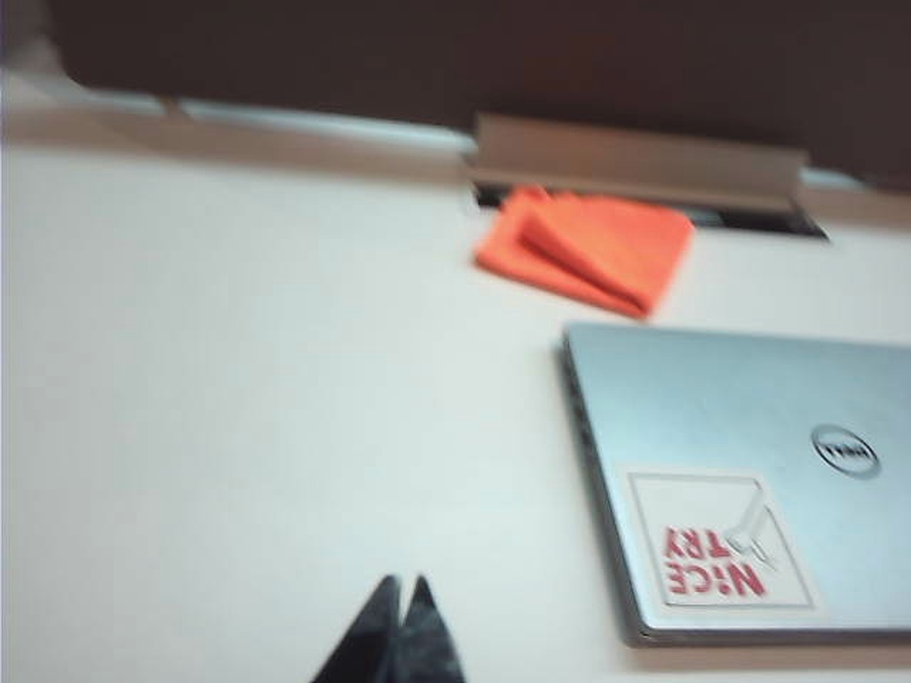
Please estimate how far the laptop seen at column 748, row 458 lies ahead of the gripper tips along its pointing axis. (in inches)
9.6in
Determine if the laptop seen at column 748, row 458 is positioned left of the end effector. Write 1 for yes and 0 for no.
0
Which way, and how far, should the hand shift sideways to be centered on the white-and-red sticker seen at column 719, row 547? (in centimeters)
13.8cm right
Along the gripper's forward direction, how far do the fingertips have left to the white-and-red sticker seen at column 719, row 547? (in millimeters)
180mm
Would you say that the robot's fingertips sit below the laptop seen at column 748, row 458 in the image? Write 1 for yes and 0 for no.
1
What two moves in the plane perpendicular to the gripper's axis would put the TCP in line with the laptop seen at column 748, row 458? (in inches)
6.9in right; 6.7in down
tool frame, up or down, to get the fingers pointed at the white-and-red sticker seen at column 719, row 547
down
